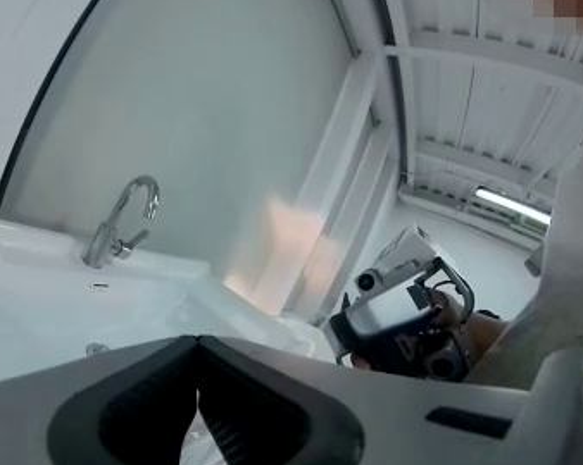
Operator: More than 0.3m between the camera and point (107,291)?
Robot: yes
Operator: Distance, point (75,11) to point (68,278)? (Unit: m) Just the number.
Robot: 0.568
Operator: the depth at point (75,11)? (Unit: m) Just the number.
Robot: 0.281
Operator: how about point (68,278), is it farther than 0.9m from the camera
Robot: no
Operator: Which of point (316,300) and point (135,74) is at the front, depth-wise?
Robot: point (135,74)
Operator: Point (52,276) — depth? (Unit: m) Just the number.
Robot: 0.365
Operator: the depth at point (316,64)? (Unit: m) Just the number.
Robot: 1.409
